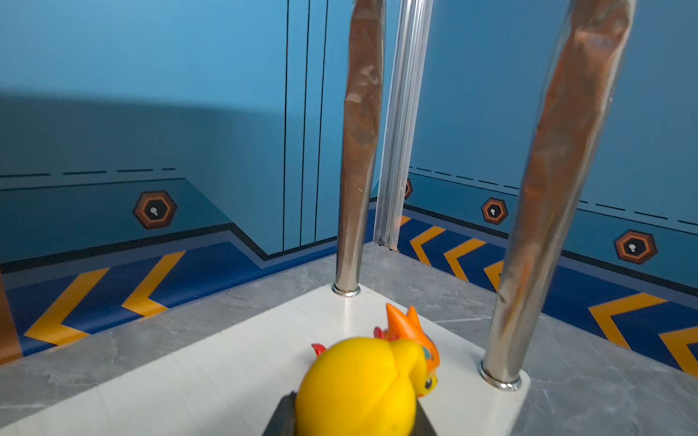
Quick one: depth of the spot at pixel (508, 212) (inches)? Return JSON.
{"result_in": 22.0}
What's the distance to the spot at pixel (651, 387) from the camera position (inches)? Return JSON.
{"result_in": 13.3}
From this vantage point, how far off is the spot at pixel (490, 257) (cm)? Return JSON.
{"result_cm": 58.7}
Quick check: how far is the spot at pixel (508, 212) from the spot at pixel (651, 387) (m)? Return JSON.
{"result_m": 0.290}
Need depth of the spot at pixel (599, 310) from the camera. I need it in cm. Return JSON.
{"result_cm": 48.3}
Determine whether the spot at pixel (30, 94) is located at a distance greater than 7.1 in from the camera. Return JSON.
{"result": true}
